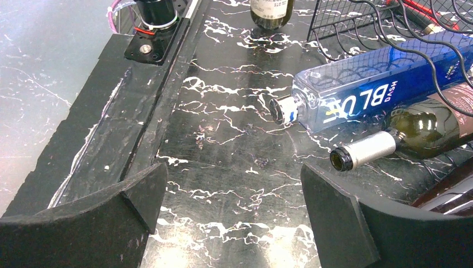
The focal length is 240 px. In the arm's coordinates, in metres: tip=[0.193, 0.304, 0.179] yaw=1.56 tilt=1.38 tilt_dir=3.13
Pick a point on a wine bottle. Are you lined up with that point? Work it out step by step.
Wine bottle: at (426, 128)
Going straight down, the gripper lands at: (230, 218)
Error right in the image ~ 0.222 m
Error up in the image ~ 0.083 m
Image right, in the arm's axes = (cos(yaw), sin(yaw)) = (cos(1.56), sin(1.56)) = (0.011, 1.000)
Image up, in the arm's axes = (-sin(yaw), cos(yaw)) = (-1.000, 0.011)
Move = error right * image right + error up * image up = 0.222 * (0.011, 1.000) + 0.083 * (-1.000, 0.011) = (-0.081, 0.223) m
Target = tip + move = (0.193, 0.304) + (-0.081, 0.223) = (0.112, 0.527) m
Length of the move = sqrt((-0.081)**2 + 0.223**2) = 0.237 m
Lined up (within 0.02 m)? 0.237 >= 0.02, so no
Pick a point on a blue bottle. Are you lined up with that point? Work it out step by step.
Blue bottle: at (360, 85)
Going straight down, the gripper lands at: (230, 218)
Error right in the image ~ 0.150 m
Error up in the image ~ 0.132 m
Image right, in the arm's axes = (cos(yaw), sin(yaw)) = (cos(1.56), sin(1.56)) = (0.011, 1.000)
Image up, in the arm's axes = (-sin(yaw), cos(yaw)) = (-1.000, 0.011)
Move = error right * image right + error up * image up = 0.150 * (0.011, 1.000) + 0.132 * (-1.000, 0.011) = (-0.130, 0.151) m
Target = tip + move = (0.193, 0.304) + (-0.130, 0.151) = (0.063, 0.455) m
Length of the move = sqrt((-0.130)**2 + 0.151**2) = 0.199 m
Lined up (within 0.02 m)? 0.199 >= 0.02, so no
